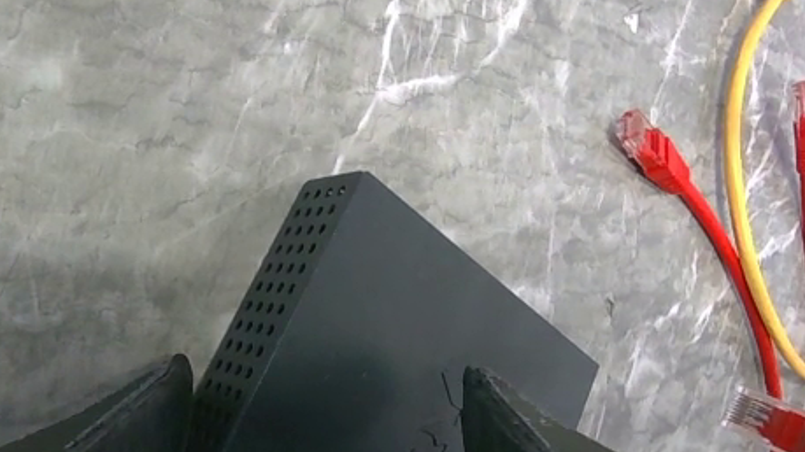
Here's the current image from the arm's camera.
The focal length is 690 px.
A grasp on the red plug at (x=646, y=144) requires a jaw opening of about 16 mm.
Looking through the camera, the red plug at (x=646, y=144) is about 244 mm away.
